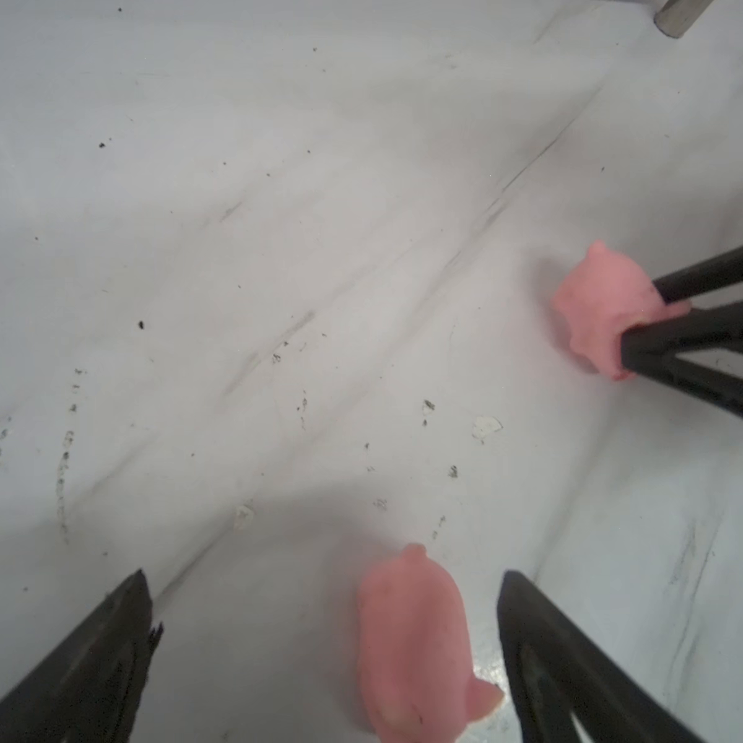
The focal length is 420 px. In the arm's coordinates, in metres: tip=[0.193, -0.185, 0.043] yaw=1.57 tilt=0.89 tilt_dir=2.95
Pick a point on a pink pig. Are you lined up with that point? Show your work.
Pink pig: at (446, 700)
Spot straight below the gripper: (300, 585)
Gap right in the picture ≈ 0.029 m
Gap up in the picture ≈ -0.021 m
Picture right, in the arm's axes = (cos(yaw), sin(yaw)) = (cos(1.57), sin(1.57)) = (0.001, 1.000)
Picture up, in the arm's axes = (-sin(yaw), cos(yaw)) = (-1.000, 0.001)
Move = gap right · picture right + gap up · picture up = 0.029 · (0.001, 1.000) + (-0.021) · (-1.000, 0.001) = (0.021, 0.029) m
Target = tip + move = (0.193, -0.185) + (0.021, 0.029) = (0.214, -0.156) m
Length of the move = √(0.021² + 0.029²) = 0.036 m
Lined up (within 0.02 m)? 0.036 ≥ 0.02, so no
